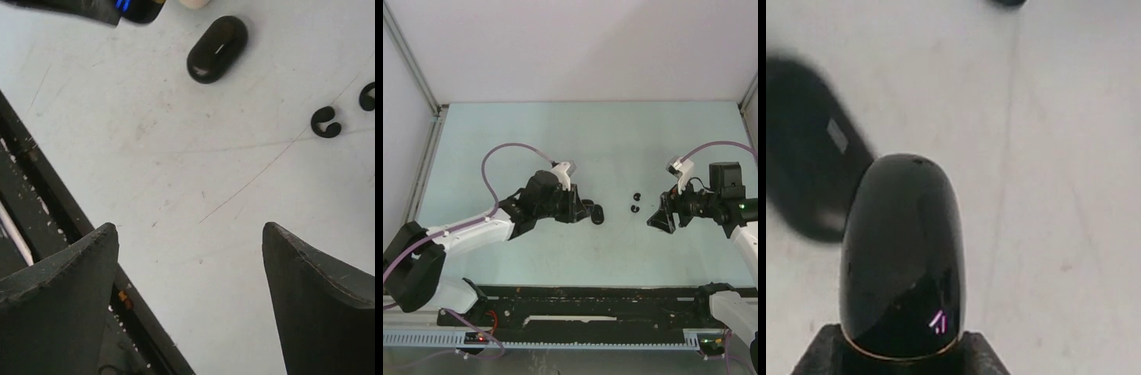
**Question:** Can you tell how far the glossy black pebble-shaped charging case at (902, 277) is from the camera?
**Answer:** ~11.7 cm.

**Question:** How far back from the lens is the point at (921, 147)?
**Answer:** ~26.3 cm.

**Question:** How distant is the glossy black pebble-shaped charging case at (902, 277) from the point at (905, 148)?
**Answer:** ~14.6 cm.

